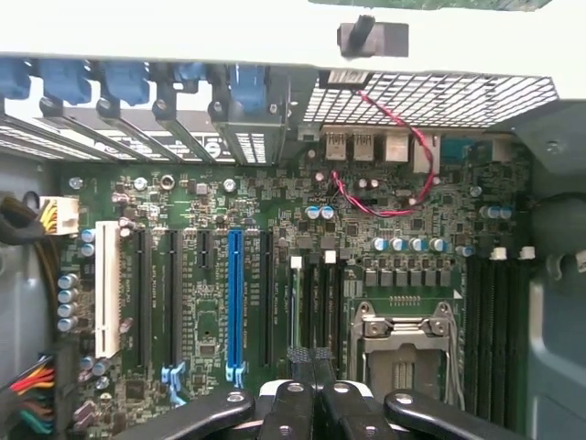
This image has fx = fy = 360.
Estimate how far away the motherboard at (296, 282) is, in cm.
24.3
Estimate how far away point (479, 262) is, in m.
0.250
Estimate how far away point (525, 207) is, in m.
0.257
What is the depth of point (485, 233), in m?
0.256
